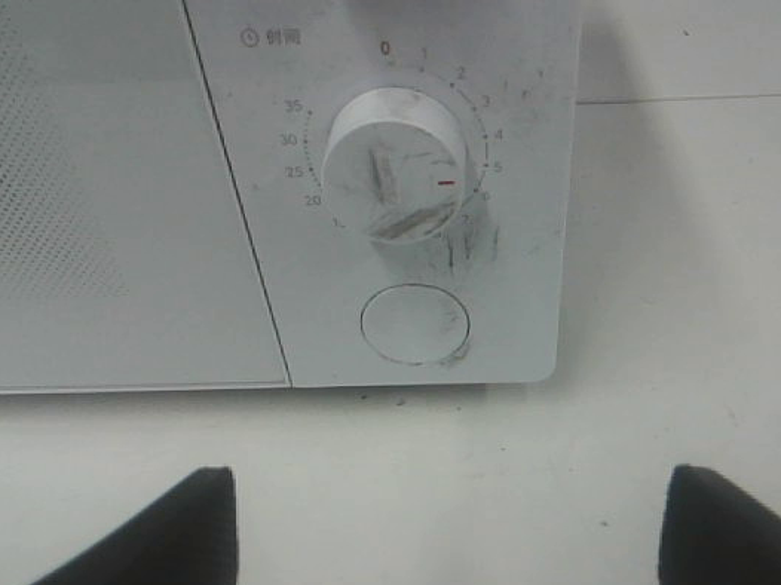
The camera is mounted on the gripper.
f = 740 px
Input: how much to move the arm left or right and up or down so it lines up with the numbered dial located at (395, 159)
Report lengths in inches.
Output: Shift 0.5 inches to the left and 1.8 inches up.
Input: How far from the tips of my gripper is the round button located at (414, 325)? Report lengths in inches.
Output: Something like 5.0 inches.
Input: distance left right from fingers to the microwave located at (236, 193)? Report lengths in inches.
Output: It's 2.3 inches to the left.
Input: If the end effector travels 2 inches straight along where it's pointed, does it stop short of the numbered dial located at (395, 159)? Answer yes or no.
Output: Yes
Input: Along the gripper's forward direction, how far do the fingertips have left to the microwave located at (236, 193)? Report lengths in inches.
Output: 4.4 inches.
Input: Gripper-frame vertical error to the microwave located at (236, 193)? Report lengths in inches.
Output: A correction of 1.3 inches up.
